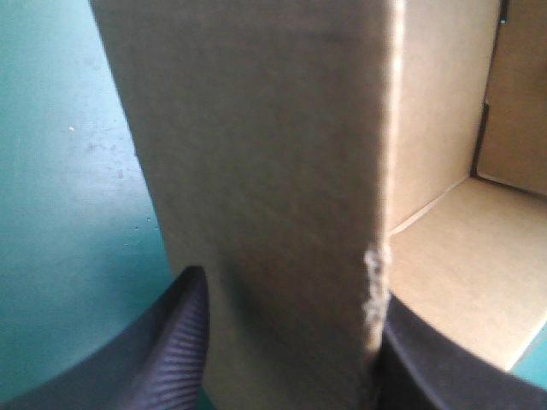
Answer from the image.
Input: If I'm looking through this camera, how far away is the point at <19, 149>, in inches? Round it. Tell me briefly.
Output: About 13 inches.
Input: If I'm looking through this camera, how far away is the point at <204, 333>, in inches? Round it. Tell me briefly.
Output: About 4 inches.
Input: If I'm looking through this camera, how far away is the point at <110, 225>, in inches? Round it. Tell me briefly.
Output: About 14 inches.
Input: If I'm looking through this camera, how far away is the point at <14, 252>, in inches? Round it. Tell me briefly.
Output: About 13 inches.
